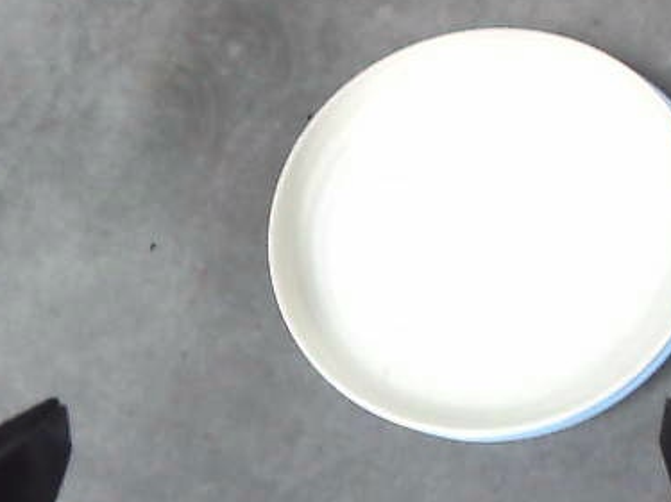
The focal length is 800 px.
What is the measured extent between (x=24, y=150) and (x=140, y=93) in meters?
0.09

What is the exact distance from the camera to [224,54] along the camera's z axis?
511mm

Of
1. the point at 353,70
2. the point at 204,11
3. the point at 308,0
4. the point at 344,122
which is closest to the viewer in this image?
the point at 344,122

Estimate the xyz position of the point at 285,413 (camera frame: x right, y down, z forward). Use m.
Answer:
(-0.025, 0.083, 0.414)

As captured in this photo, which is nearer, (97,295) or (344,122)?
(344,122)

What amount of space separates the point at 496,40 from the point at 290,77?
134 millimetres

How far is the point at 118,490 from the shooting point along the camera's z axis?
43.9cm

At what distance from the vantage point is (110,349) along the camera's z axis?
471 millimetres

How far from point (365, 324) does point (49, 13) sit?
366 millimetres

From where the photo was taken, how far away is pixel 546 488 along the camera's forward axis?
352mm

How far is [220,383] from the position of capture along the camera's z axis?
435 millimetres

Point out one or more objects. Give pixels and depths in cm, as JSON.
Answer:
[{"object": "white plate", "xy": [492, 231], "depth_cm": 39.3}]

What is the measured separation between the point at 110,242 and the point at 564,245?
0.27m

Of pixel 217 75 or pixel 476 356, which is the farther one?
pixel 217 75

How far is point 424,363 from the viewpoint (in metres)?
0.38

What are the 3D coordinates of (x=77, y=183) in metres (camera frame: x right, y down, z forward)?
(-0.165, -0.044, 0.525)

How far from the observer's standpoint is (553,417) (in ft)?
1.11

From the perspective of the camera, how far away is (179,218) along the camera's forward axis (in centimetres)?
48.1
